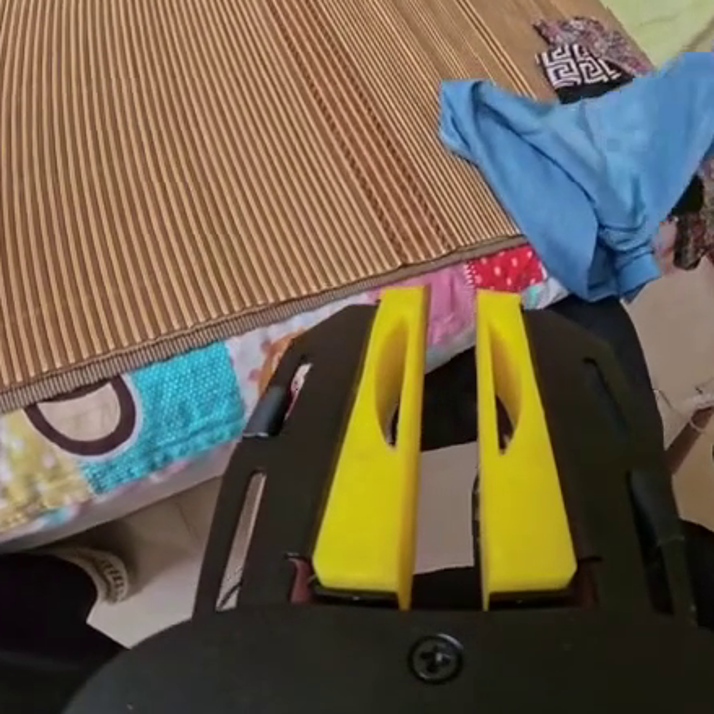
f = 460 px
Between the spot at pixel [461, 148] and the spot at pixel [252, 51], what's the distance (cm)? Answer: Around 24.0 cm
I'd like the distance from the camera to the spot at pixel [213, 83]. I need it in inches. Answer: Around 14.2 in
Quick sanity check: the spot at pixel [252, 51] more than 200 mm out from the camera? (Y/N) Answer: Y
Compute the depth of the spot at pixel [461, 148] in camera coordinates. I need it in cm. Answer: Around 44.1 cm
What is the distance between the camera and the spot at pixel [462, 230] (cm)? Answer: Around 41.9 cm
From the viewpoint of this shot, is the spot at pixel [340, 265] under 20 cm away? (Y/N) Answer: N
